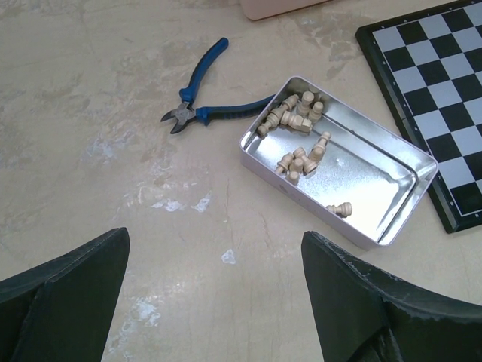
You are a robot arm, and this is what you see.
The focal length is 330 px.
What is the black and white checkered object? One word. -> Chessboard
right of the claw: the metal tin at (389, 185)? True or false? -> true
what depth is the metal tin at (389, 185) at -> 38.6 centimetres
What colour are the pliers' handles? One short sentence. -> The handles are blue.
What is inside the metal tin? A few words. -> Small light wooden pieces
